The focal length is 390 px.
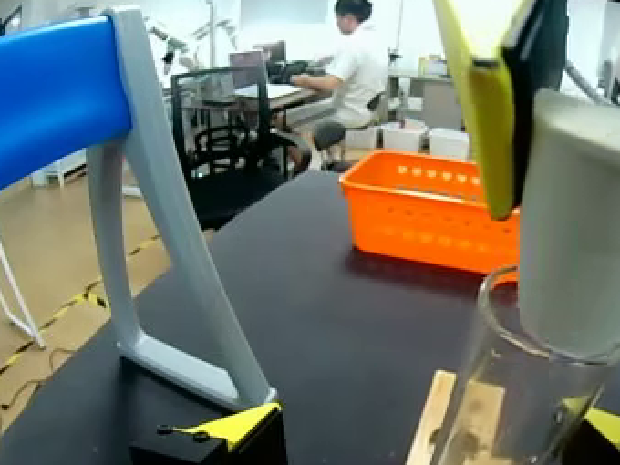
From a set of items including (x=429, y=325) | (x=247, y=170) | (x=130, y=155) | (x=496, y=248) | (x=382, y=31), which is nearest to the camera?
(x=130, y=155)

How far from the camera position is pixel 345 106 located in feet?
7.794

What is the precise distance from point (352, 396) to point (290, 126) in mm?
2346

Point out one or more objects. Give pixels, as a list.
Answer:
- test tube (504, 434)

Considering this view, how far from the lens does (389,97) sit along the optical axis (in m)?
3.872

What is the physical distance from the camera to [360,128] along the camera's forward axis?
246.0 centimetres

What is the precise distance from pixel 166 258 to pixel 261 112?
0.965 metres

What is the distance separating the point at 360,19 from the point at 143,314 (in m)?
2.409

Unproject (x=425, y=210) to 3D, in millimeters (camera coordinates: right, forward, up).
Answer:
(120, 393, 24)

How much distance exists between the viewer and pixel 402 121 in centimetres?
369.0

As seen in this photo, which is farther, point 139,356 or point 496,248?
point 496,248

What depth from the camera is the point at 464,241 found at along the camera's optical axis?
394mm

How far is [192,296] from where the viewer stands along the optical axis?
0.727ft

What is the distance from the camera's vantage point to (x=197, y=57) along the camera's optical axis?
98.72 inches

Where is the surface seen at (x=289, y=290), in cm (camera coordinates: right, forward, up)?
(-2.3, 40.1, -6.0)

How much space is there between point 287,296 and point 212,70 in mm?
1438

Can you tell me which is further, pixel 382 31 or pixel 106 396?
pixel 382 31

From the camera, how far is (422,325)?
33.7 cm
